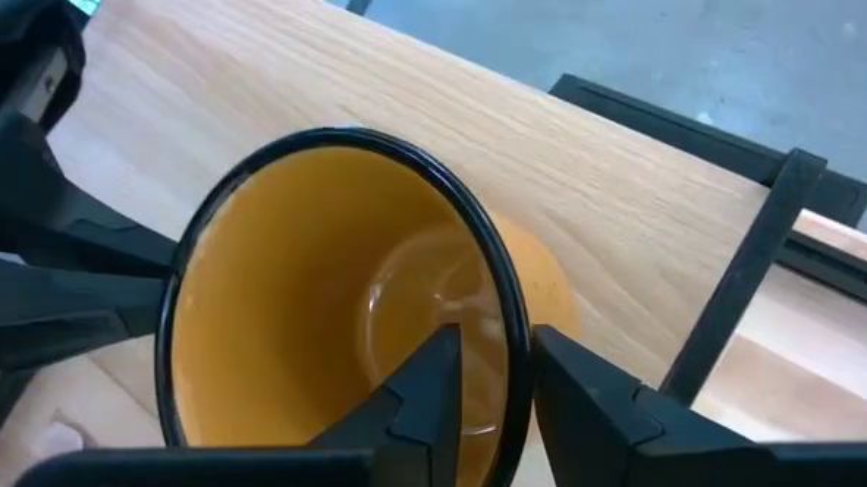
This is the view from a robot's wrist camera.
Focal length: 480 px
Specify the displacement of the fingertips to the yellow mug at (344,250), resolved along the gripper's left-right, up-down and forward-back axes. (in cm) Answer: left: 5.0; up: 0.4; forward: 5.5
